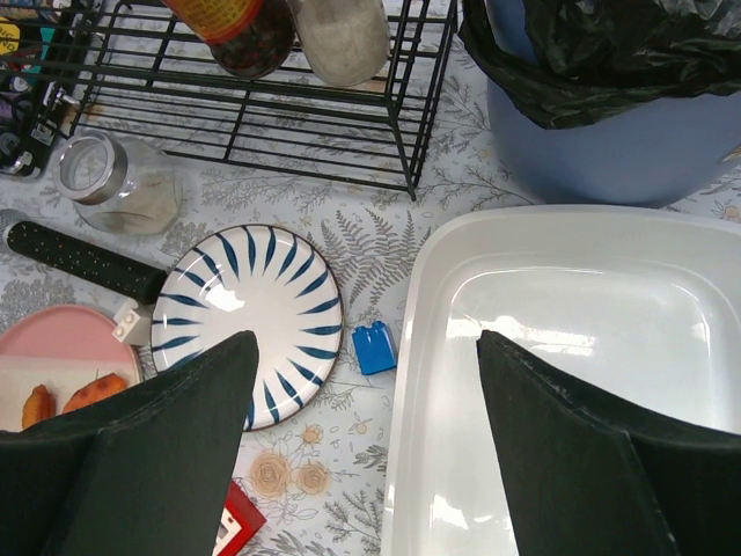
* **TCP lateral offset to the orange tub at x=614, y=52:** No orange tub visible.
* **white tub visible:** YES.
